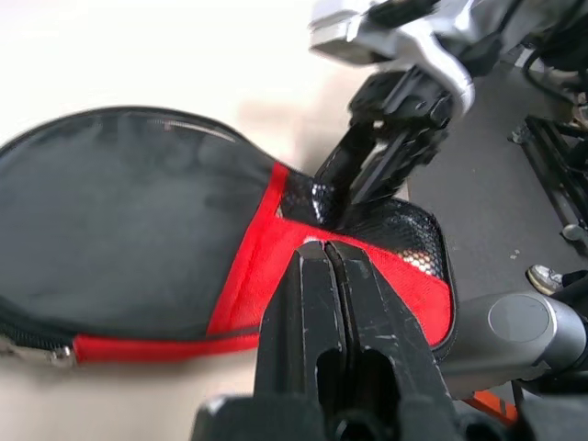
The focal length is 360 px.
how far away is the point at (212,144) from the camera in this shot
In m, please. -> 0.241m
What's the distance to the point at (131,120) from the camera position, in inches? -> 9.2in
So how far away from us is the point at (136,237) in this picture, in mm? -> 211mm
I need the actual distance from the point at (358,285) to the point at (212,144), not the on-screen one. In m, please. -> 0.192m
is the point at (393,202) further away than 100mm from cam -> yes
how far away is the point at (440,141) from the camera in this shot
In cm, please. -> 21.6cm
